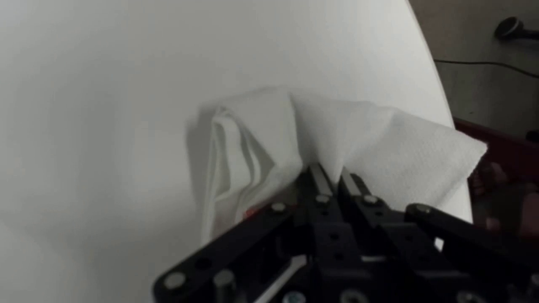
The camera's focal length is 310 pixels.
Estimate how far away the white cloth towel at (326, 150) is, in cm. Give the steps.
Real size ~ 13.2 cm
Endpoints: (208, 169), (455, 130)
Apparent size = sqrt((455 - 208)**2 + (169 - 130)**2) = 250 px
Depth = focal length * real size / apparent size = 310 * 13.2 / 250 = 16.4 cm
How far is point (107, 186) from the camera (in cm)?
15.6
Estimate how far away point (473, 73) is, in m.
1.051
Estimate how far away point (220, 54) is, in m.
0.151
